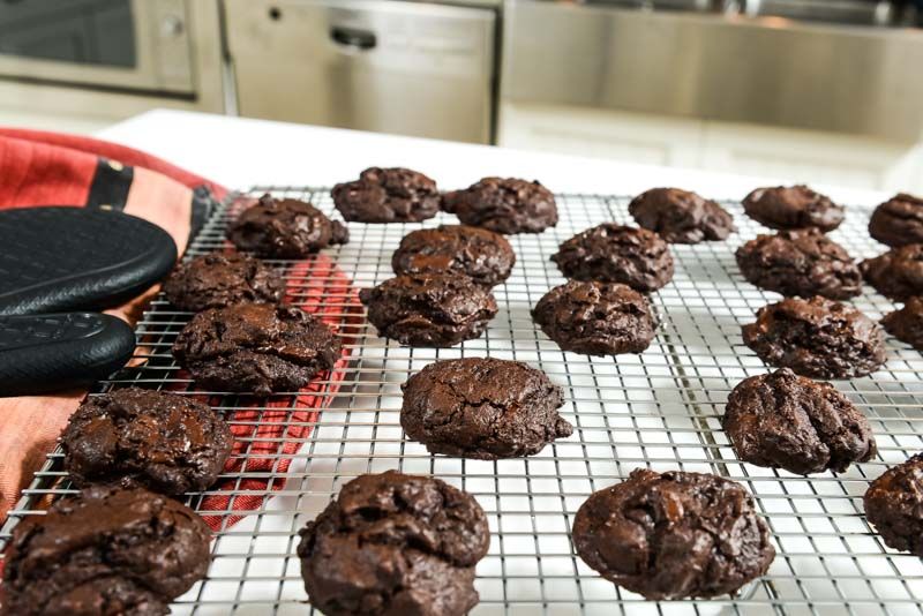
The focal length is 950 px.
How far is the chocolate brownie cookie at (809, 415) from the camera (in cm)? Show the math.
Endpoints: (721, 416), (876, 449)
Physical span ≈ 6.3 cm
Apparent span = √((876 − 721)² + (449 − 416)²) = 158 px
Distance from the camera = focal length × physical span ÷ apparent span = 950 × 6.3 ÷ 158 = 37.9 cm
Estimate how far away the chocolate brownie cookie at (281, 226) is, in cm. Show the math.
Endpoints: (230, 221), (348, 241)
Physical span ≈ 6.6 cm
Apparent span = √((348 − 230)² + (241 − 221)²) = 120 px
Distance from the camera = focal length × physical span ÷ apparent span = 950 × 6.6 ÷ 120 = 52.2 cm
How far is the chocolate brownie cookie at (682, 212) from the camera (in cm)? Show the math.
Endpoints: (628, 210), (733, 220)
Physical span ≈ 6.3 cm
Apparent span = √((733 − 628)² + (220 − 210)²) = 105 px
Distance from the camera = focal length × physical span ÷ apparent span = 950 × 6.3 ÷ 105 = 57.0 cm
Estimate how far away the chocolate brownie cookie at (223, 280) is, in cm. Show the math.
Endpoints: (162, 287), (281, 273)
Physical span ≈ 5.9 cm
Apparent span = √((281 − 162)² + (287 − 273)²) = 120 px
Distance from the camera = focal length × physical span ÷ apparent span = 950 × 5.9 ÷ 120 = 46.7 cm
